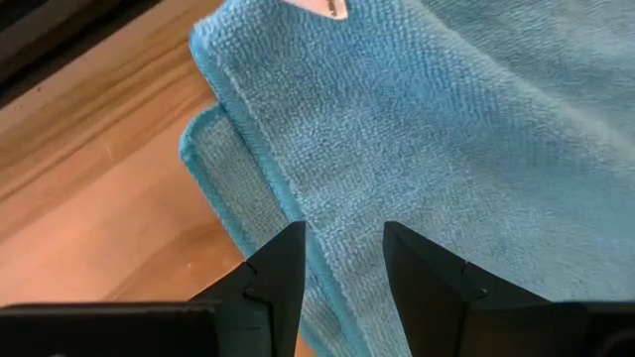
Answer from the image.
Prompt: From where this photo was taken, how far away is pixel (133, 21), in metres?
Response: 0.107 m, roughly.

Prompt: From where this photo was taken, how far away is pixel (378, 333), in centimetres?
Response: The camera is 13.1 cm from pixel (378, 333).

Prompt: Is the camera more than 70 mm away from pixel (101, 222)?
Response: Yes.

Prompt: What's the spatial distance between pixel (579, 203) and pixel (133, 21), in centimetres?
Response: My estimate is 18.8 cm.

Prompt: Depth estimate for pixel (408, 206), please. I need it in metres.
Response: 0.126 m or so.

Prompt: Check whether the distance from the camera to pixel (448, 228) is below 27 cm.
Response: Yes.

